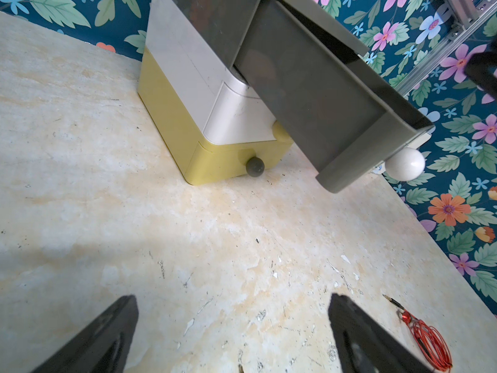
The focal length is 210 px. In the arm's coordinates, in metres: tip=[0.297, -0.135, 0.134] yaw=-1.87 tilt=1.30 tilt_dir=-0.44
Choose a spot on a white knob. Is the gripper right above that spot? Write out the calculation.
White knob: at (405, 165)
Going straight down, the gripper lands at: (170, 354)
Gap right in the image ≈ 0.139 m
Gap up in the image ≈ 0.112 m
Image right, in the arm's axes = (cos(yaw), sin(yaw)) = (cos(-1.87), sin(-1.87)) = (-0.295, -0.956)
Image up, in the arm's axes = (-sin(yaw), cos(yaw)) = (0.956, -0.295)
Move = gap right × image right + gap up × image up = 0.139 × (-0.295, -0.956) + 0.112 × (0.956, -0.295) = (0.066, -0.166) m
New position = tip + move = (0.297, -0.135) + (0.066, -0.166) = (0.363, -0.301) m
Distance to move = √(0.066² + (-0.166)²) = 0.179 m
Lined up (within 0.02 m)? 0.179 ≥ 0.02, so no
